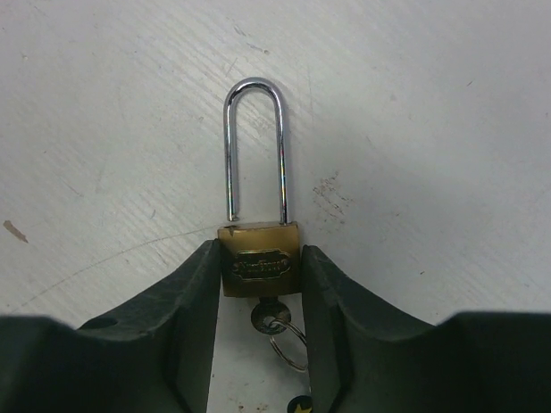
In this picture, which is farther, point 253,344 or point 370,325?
point 253,344

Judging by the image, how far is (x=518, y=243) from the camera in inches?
5.75

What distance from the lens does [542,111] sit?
14.0cm

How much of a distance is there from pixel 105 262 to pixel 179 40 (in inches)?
3.60

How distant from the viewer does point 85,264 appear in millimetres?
156

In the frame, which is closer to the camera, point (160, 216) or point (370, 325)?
point (370, 325)

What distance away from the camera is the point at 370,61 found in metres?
0.14

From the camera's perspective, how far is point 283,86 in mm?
143

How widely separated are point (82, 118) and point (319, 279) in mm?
111

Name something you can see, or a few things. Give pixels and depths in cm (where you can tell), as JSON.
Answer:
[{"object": "ring", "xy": [292, 347]}, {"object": "brass padlock", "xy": [259, 261], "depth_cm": 14.0}, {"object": "long steel shackle", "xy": [254, 126], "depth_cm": 14.6}, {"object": "key", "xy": [267, 315], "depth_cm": 15.0}]

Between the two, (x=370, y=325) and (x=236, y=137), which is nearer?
(x=370, y=325)

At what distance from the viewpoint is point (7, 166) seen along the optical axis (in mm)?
152

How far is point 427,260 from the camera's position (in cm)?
14.9

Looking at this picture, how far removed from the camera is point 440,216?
0.480 feet

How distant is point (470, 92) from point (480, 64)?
0.034ft

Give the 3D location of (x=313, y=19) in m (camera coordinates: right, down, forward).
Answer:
(0.014, -0.068, 0.140)

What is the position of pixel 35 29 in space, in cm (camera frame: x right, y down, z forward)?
(-9.2, -6.8, 14.5)

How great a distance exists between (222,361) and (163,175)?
0.260ft
